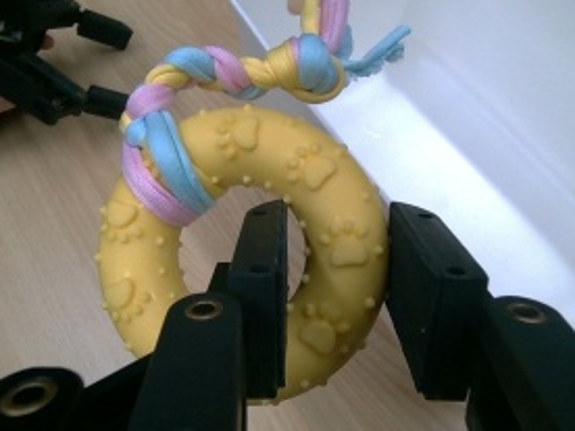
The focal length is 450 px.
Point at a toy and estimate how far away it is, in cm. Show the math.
Position in the image: (244, 146)
Endpoints: (125, 172), (378, 194)
Apparent size = sqrt((378 - 125)**2 + (194 - 172)**2) = 254 px
Actual size ~ 5.4 cm
Distance = focal length * actual size / apparent size = 450 * 5.4 / 254 = 9.6 cm
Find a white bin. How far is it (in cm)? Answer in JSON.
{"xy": [548, 125], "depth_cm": 30.7}
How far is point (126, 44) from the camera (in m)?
0.391
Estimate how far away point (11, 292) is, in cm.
30.9
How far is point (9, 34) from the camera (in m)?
0.301
